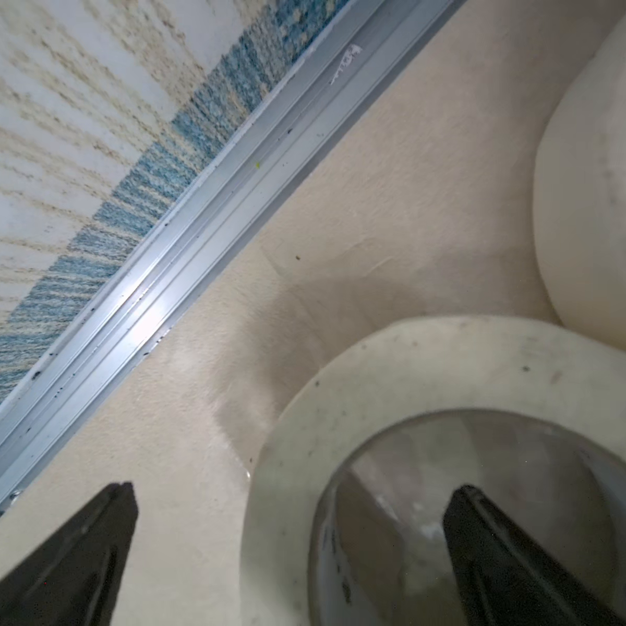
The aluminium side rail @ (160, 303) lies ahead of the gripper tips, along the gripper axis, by four inches.
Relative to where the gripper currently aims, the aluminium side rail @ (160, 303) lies three inches to the left and zero inches up.
